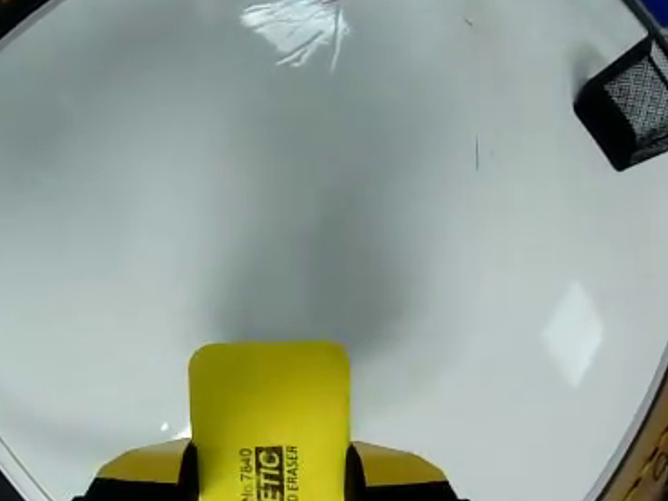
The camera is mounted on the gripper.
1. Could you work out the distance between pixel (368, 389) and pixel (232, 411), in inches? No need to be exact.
Roughly 4 in
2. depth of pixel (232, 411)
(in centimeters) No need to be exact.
Roughly 10 cm
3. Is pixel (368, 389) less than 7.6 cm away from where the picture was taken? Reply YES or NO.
NO
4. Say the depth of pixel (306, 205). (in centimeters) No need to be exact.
Roughly 20 cm
